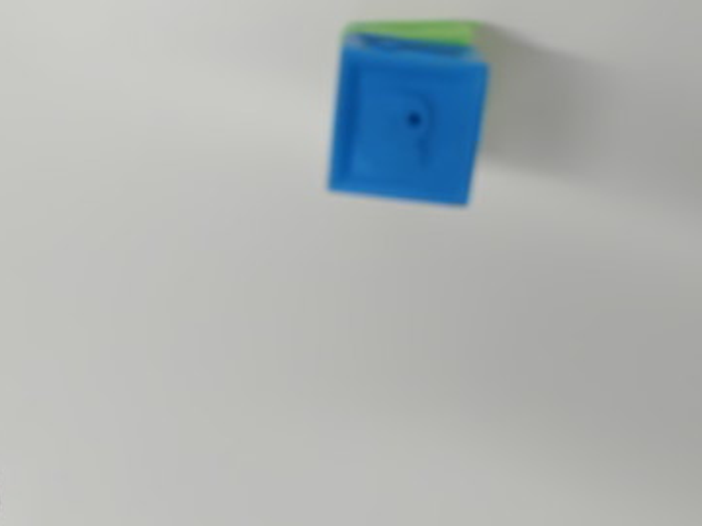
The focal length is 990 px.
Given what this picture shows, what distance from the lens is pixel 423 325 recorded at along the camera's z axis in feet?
1.617

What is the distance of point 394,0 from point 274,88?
0.224 ft

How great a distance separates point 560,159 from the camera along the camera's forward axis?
462mm

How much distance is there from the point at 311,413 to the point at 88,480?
0.123 m

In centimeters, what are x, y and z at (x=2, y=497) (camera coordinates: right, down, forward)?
(-18.1, 12.3, 53.7)

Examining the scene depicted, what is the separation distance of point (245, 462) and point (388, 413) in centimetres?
7.9

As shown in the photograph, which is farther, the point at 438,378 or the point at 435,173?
the point at 438,378

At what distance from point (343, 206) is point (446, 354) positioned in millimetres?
92

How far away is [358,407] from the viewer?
20.04 inches

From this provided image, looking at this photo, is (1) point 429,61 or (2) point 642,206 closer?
(1) point 429,61

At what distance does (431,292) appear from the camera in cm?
48.7

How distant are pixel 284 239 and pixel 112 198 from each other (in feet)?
0.275

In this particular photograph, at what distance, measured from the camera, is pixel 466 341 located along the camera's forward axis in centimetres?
49.4

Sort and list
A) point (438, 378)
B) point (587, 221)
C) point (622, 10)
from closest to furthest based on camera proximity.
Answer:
1. point (622, 10)
2. point (587, 221)
3. point (438, 378)

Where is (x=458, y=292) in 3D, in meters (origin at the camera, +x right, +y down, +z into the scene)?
(0.053, 0.015, 0.486)

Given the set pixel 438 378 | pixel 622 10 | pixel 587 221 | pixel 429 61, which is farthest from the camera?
pixel 438 378

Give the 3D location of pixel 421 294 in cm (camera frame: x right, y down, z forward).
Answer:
(3.5, 1.5, 48.8)

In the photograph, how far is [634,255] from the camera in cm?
47.5

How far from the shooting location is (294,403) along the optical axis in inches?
20.11

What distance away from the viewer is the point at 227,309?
49.6 centimetres

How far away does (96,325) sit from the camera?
1.652ft

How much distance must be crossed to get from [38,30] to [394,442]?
26.4 cm

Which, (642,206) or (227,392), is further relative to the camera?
(227,392)
